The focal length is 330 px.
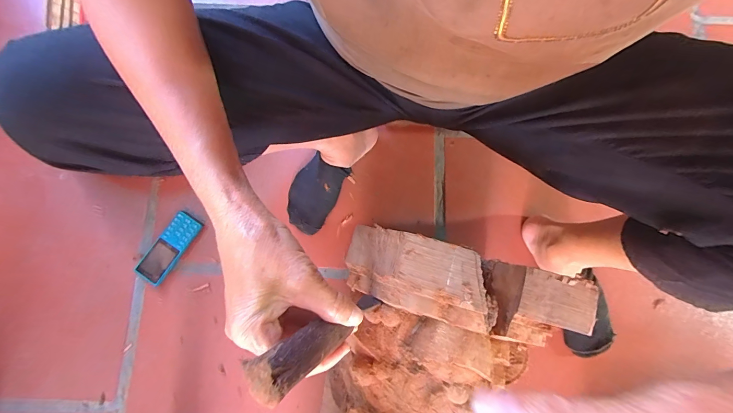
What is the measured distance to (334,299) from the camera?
0.759ft

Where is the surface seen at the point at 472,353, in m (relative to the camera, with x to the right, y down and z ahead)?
(0.090, 0.124, 0.277)

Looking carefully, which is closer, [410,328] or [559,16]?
[559,16]

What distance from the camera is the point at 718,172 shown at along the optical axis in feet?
0.711

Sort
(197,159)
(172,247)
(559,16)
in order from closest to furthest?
1. (559,16)
2. (197,159)
3. (172,247)

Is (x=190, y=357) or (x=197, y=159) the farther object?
(x=190, y=357)

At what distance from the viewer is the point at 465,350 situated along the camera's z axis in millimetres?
276

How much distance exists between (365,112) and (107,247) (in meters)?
0.518

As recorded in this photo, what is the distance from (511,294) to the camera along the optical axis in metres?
0.294

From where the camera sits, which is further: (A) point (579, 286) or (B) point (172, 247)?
(B) point (172, 247)

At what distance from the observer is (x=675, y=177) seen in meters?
0.243

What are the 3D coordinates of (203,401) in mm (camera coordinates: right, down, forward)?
(-263, 315, 530)

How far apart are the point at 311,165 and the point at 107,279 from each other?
1.317ft

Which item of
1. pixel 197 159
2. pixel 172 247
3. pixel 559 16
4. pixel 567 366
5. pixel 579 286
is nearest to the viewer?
pixel 559 16

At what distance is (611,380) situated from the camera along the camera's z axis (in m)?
0.509

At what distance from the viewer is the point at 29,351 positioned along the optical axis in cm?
54.1

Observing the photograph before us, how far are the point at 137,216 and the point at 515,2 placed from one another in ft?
2.137

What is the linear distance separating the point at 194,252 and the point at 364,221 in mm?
302

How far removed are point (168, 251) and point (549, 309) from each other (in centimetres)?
59.2

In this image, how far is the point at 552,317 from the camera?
10.91 inches

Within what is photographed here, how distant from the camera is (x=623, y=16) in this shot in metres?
0.179

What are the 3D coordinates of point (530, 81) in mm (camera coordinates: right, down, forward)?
(143, -109, 286)

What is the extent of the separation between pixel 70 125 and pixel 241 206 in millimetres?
154
